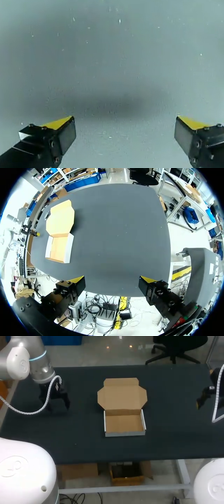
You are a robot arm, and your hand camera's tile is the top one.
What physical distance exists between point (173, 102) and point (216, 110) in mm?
78

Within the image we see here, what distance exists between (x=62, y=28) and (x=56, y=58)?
3.2 centimetres

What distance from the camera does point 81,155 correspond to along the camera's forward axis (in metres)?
0.154

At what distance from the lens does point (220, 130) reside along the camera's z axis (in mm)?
63

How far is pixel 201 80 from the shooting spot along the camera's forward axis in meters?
0.148

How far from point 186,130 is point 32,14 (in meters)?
0.190

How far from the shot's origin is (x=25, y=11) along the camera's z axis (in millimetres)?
130

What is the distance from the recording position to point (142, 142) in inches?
6.10

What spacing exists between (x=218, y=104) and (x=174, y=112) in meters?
0.074

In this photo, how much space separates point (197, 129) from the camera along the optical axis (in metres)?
0.075

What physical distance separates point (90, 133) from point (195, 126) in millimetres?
111

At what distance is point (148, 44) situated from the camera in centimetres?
14.1

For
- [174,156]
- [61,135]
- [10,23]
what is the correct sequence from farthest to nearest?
[174,156]
[10,23]
[61,135]

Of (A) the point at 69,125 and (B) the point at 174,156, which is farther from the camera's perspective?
(B) the point at 174,156

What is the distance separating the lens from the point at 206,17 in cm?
13.8

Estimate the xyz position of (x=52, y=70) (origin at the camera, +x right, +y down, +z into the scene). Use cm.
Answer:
(-6.4, -1.3, 14.0)

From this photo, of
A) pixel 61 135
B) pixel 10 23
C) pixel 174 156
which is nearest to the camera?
pixel 61 135

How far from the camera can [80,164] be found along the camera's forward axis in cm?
15.7

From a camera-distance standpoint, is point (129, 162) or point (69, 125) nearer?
point (69, 125)

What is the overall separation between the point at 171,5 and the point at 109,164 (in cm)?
21.0

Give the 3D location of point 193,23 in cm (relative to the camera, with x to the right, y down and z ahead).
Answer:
(9.9, -7.3, 13.9)

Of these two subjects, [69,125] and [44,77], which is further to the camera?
[44,77]

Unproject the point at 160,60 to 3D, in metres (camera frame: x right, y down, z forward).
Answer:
(0.052, -0.024, 0.143)
